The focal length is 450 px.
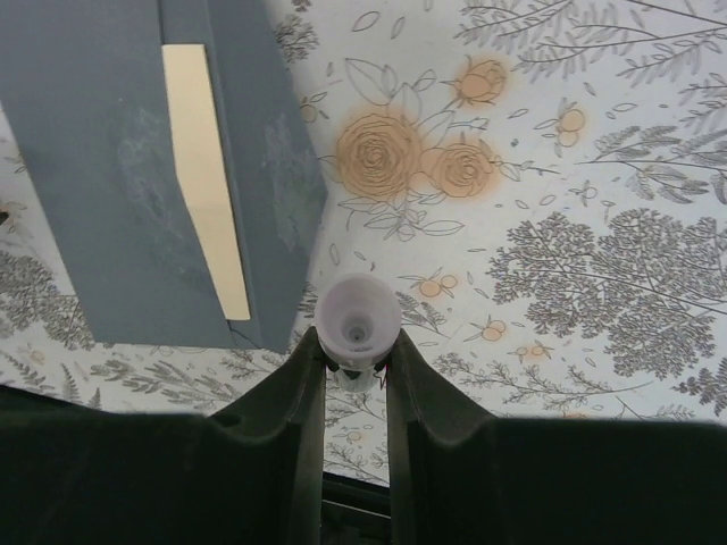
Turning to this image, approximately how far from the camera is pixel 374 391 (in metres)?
0.287

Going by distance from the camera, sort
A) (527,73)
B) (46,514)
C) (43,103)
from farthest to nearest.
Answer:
(43,103) > (527,73) > (46,514)

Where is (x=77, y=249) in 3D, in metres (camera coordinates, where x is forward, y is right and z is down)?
(0.250, -0.162, -0.016)

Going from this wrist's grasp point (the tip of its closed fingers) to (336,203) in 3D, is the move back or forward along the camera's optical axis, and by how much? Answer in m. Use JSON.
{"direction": "forward", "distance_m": 0.077}

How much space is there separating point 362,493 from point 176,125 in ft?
0.938

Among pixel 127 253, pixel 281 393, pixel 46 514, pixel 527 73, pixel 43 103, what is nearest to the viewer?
pixel 46 514

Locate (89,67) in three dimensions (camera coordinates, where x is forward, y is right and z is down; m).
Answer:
(0.201, -0.125, -0.095)

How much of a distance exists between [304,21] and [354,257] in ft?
0.370

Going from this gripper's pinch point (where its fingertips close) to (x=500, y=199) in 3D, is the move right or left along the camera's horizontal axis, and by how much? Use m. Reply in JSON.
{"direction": "right", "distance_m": 0.068}

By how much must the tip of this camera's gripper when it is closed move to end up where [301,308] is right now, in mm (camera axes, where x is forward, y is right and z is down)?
(110, -35, -1)

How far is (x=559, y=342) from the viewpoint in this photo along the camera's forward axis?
0.847ft

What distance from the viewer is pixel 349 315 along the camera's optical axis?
0.102 m

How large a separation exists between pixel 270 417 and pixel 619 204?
206 mm

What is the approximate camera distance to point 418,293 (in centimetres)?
24.9

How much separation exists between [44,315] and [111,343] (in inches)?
1.70

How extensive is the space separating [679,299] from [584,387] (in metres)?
0.075

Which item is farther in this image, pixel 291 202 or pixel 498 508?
pixel 291 202

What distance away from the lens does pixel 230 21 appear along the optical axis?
0.615 ft

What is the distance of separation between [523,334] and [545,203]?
8.0 centimetres

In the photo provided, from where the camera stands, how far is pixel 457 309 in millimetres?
252

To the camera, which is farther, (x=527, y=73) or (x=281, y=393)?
(x=527, y=73)

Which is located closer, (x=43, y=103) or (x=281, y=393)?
(x=281, y=393)

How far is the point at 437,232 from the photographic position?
9.04 inches

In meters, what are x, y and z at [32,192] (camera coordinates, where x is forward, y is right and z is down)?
(0.235, -0.177, -0.045)

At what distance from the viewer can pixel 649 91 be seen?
0.622ft

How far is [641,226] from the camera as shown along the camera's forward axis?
0.220 metres

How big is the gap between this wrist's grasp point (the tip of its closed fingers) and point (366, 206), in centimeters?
9.4
